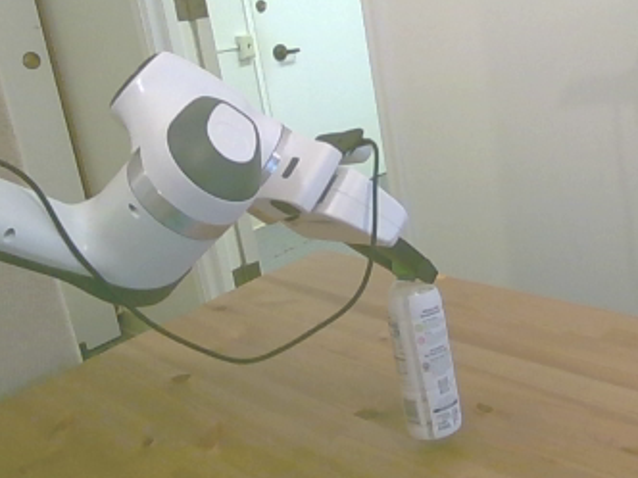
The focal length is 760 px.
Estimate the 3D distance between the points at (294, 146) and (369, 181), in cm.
7.9
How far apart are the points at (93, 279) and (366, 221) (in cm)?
22.3
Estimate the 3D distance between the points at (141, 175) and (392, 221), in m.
0.215
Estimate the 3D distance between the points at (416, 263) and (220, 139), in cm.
26.6
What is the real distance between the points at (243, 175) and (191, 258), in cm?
8.7
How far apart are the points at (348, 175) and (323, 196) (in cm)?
2.8
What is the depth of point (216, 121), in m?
0.599
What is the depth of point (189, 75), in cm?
64.6
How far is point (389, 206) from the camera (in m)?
0.673
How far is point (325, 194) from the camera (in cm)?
66.1
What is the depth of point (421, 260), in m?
0.778
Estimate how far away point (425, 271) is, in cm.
78.2
